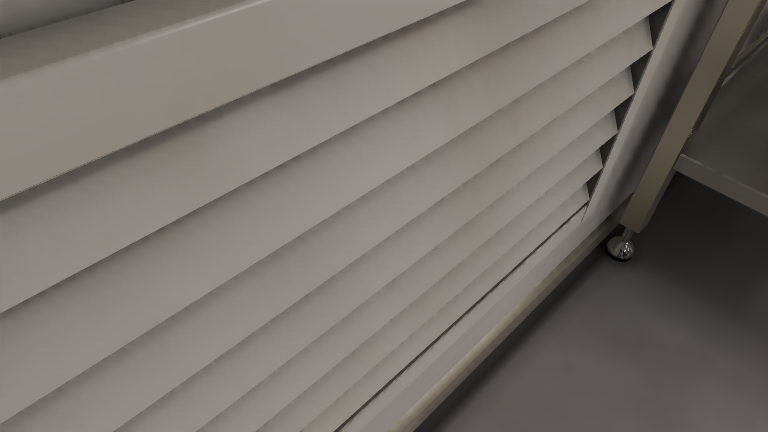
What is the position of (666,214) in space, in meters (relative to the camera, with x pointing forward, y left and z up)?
(0.929, -0.452, 0.002)

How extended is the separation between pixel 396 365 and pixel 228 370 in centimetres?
18.9

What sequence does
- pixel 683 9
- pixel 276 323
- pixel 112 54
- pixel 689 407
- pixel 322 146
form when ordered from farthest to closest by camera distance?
pixel 689 407 → pixel 683 9 → pixel 276 323 → pixel 322 146 → pixel 112 54

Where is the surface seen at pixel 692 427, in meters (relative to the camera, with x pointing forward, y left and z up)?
(0.667, -0.354, -0.243)

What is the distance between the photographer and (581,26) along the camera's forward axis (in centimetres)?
37.8

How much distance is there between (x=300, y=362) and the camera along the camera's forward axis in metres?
0.34

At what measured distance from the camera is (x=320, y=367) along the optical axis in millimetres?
344

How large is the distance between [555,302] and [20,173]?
729 mm

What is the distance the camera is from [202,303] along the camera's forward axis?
0.25m

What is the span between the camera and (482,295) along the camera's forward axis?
0.51 m

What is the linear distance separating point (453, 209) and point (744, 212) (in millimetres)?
784

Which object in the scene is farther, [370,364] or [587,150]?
[587,150]

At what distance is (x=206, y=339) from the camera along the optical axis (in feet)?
0.82

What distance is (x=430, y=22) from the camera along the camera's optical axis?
260 millimetres

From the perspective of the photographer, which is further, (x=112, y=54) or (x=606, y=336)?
(x=606, y=336)

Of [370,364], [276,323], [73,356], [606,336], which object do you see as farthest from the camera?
[606,336]

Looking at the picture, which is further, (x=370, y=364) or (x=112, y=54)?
(x=370, y=364)

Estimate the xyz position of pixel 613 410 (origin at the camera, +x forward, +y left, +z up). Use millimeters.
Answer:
(676, -267, -226)

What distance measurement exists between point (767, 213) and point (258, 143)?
67.0cm

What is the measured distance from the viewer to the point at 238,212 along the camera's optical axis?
0.23 m

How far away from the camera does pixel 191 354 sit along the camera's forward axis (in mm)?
245

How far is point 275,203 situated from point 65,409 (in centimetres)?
10.9

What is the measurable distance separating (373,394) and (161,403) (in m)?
0.20
